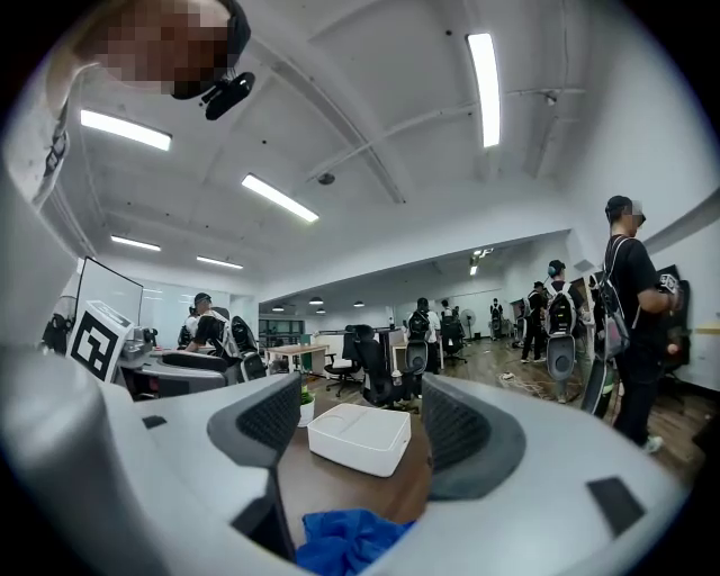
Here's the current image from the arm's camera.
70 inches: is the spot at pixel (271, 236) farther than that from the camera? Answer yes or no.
Yes

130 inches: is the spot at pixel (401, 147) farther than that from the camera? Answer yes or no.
No

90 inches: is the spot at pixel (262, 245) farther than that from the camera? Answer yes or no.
Yes

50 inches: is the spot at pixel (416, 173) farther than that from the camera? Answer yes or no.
Yes

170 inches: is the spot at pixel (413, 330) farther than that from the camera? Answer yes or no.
No

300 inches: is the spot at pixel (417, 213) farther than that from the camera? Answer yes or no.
No

